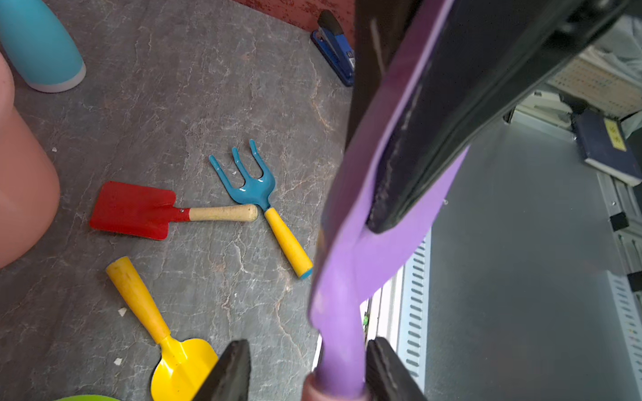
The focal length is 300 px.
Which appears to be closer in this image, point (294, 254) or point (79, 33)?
point (294, 254)

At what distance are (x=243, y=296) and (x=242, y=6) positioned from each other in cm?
57.5

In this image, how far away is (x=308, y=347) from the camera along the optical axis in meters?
0.389

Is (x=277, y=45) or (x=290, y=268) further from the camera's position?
(x=277, y=45)

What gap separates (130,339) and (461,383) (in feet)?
1.359

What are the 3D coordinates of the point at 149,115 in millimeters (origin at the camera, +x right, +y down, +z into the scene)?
(-276, -128, 465)

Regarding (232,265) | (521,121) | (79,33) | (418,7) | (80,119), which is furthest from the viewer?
(521,121)

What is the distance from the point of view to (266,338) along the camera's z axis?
381 mm

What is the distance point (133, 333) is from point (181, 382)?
3.01 inches

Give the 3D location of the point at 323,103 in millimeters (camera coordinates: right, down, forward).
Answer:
(3, -175, 574)

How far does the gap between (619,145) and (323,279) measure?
96.0cm

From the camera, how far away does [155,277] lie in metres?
0.375

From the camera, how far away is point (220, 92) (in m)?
0.522

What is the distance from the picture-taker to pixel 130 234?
1.268 feet

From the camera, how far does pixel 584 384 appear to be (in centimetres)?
46.7

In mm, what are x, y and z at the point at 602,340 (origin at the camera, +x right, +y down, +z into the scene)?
(436, 202, 506)

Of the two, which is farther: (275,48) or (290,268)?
(275,48)

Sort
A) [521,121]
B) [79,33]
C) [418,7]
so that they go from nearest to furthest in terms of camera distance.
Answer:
[418,7], [79,33], [521,121]

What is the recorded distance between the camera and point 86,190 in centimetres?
39.4

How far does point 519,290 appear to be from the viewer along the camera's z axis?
50.4 cm

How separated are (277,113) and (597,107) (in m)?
0.773

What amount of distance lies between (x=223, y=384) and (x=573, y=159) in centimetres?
84.8

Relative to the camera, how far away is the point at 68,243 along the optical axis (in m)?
0.363
